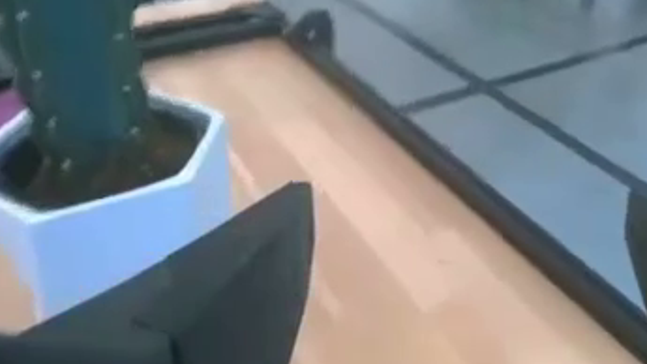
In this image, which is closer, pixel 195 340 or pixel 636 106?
pixel 195 340

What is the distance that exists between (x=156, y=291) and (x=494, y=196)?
0.465m

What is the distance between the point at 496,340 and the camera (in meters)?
0.393

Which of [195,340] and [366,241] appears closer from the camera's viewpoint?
[195,340]

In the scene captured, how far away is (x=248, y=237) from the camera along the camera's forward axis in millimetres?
87

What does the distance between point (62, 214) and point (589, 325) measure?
12.68 inches

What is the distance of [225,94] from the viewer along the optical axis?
709 millimetres

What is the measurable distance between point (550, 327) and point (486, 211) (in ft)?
0.417

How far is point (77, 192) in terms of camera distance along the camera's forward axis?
1.124ft

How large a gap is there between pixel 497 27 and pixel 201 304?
3109 mm

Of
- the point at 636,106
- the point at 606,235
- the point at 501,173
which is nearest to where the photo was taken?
the point at 606,235

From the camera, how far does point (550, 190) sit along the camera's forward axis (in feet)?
5.925

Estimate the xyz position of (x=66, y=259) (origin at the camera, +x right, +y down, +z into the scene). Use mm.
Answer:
(-122, 37, 318)

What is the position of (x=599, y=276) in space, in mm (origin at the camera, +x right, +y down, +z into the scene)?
(199, 69, 422)

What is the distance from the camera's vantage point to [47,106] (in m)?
0.309

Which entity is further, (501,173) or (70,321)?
(501,173)

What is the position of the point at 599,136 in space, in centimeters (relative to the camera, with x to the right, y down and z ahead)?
(99.4, -16.2, 207.5)

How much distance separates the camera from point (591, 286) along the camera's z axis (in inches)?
16.41

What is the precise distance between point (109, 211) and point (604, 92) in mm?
2418

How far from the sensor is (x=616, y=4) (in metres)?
3.060

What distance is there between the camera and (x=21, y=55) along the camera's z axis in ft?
0.965

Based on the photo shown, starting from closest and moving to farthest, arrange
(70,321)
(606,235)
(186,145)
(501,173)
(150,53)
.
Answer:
(70,321) < (186,145) < (150,53) < (606,235) < (501,173)

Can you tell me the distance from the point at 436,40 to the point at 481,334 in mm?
2583
